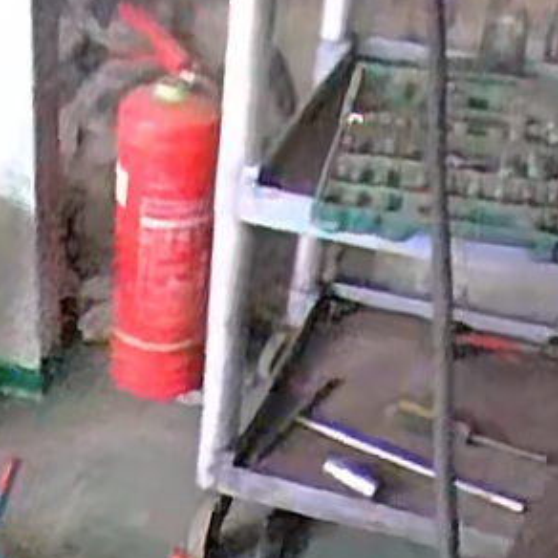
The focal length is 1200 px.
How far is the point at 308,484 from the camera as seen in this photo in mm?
1350

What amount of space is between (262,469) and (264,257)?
0.55 m

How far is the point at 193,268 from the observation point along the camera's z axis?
1596mm

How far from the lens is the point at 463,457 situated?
143.9 cm

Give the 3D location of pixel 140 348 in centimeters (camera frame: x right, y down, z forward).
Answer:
(-19.2, 9.6, 165.8)

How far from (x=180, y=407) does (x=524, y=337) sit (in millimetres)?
515

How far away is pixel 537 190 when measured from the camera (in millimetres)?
1231

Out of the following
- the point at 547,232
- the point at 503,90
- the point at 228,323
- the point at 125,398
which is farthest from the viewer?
the point at 125,398

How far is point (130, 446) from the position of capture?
1.67 m

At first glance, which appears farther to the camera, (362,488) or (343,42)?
(343,42)

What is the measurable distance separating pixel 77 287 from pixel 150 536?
447 millimetres

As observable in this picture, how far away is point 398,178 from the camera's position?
1221 millimetres

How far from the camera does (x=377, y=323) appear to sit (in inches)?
74.23

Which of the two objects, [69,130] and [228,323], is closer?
[228,323]

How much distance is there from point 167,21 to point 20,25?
0.46 m

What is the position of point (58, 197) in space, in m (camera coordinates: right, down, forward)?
(-0.311, -0.115, 1.685)

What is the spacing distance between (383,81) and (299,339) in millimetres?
436

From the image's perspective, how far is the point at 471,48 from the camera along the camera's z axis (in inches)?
70.31

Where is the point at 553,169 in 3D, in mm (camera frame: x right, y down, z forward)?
(290, -115, 1322)

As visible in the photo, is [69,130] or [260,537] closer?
[260,537]

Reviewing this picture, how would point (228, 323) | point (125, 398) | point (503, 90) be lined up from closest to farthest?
point (228, 323), point (503, 90), point (125, 398)

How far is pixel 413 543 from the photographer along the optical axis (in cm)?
133.6

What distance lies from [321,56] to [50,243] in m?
0.48
